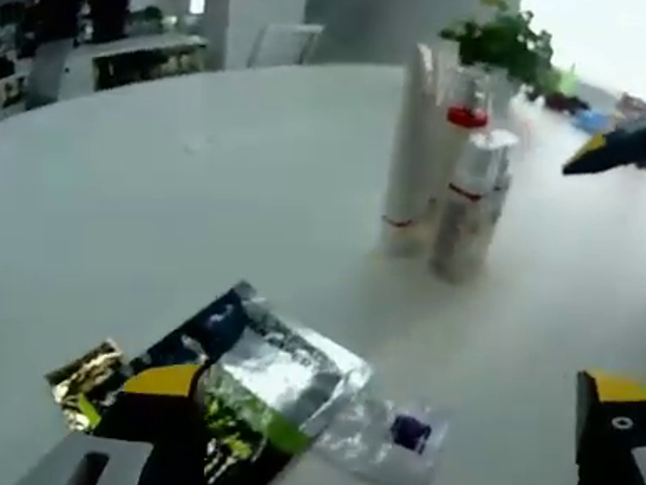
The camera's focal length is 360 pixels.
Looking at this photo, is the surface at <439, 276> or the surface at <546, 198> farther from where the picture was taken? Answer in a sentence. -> The surface at <546, 198> is further.
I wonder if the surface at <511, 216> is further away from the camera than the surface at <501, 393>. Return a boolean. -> True
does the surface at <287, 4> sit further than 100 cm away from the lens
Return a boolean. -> True
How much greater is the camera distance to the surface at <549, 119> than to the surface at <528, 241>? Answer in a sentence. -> The surface at <549, 119> is farther by 59.4 cm.
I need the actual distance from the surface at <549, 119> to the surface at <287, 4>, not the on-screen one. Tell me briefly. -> Roughly 246.6 cm in a straight line.
